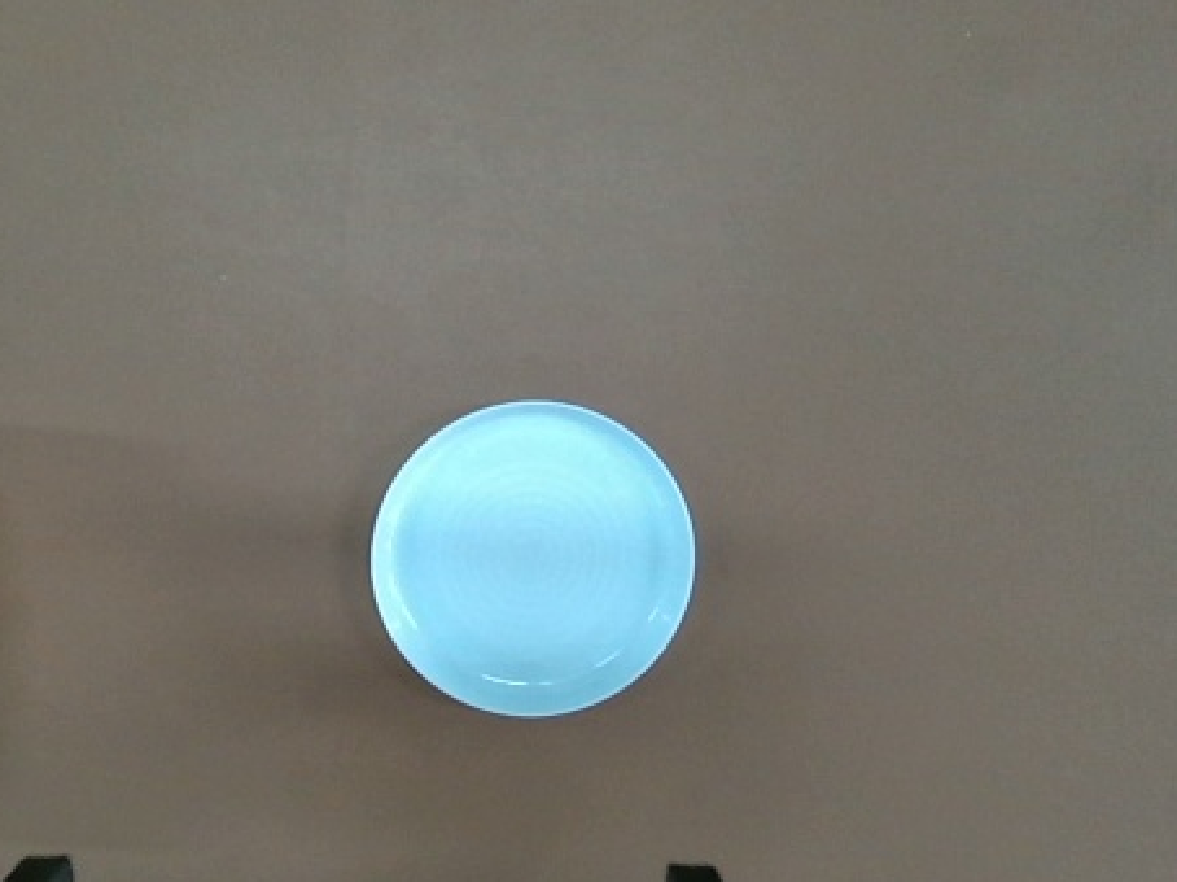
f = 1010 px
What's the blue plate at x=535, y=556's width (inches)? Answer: The width of the blue plate at x=535, y=556 is 7.3 inches.
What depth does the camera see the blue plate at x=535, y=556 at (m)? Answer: The camera sees the blue plate at x=535, y=556 at a depth of 0.587 meters.
